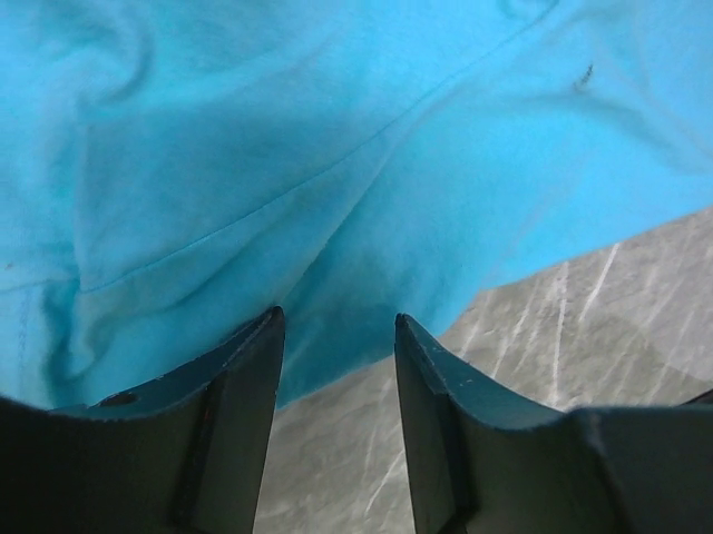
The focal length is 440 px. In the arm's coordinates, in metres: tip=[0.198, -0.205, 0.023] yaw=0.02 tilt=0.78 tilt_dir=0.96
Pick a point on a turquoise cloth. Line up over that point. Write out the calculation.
Turquoise cloth: at (350, 164)
Where the gripper would land: (321, 309)
Error right in the image ≈ 0.011 m
Error up in the image ≈ 0.052 m
Image right, in the arm's axes = (cos(yaw), sin(yaw)) = (cos(0.02), sin(0.02)) = (1.000, 0.020)
Image up, in the arm's axes = (-sin(yaw), cos(yaw)) = (-0.020, 1.000)
Move = error right * image right + error up * image up = 0.011 * (1.000, 0.020) + 0.052 * (-0.020, 1.000) = (0.010, 0.052) m
New position = tip + move = (0.198, -0.205) + (0.010, 0.052) = (0.208, -0.153) m
Length of the move = sqrt(0.010^2 + 0.052^2) = 0.053 m
Lined up before the move (within 0.02 m)? 0.053 >= 0.02, so no
